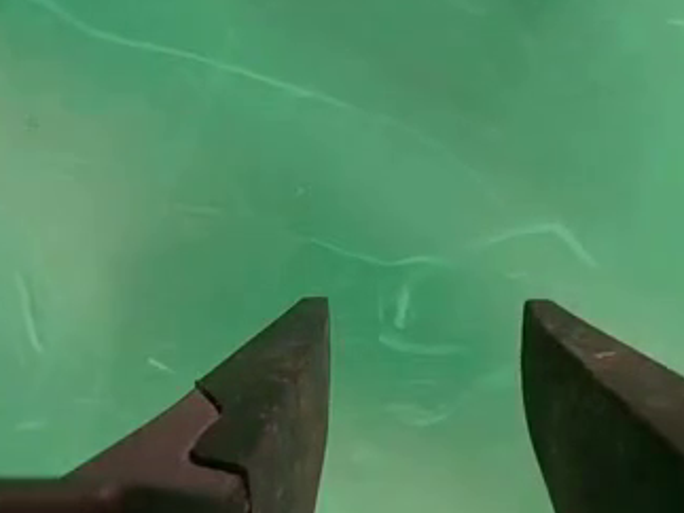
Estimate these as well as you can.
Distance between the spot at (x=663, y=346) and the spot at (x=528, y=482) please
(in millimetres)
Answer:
54 mm
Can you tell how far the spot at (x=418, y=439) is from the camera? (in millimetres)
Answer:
189 mm
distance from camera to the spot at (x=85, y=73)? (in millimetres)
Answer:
185 mm
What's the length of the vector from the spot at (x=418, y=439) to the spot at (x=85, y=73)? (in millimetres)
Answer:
133 mm
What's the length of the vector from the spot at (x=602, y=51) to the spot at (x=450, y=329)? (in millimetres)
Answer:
90 mm
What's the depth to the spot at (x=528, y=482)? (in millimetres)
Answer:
190 mm
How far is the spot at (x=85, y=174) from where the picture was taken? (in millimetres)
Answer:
186 mm
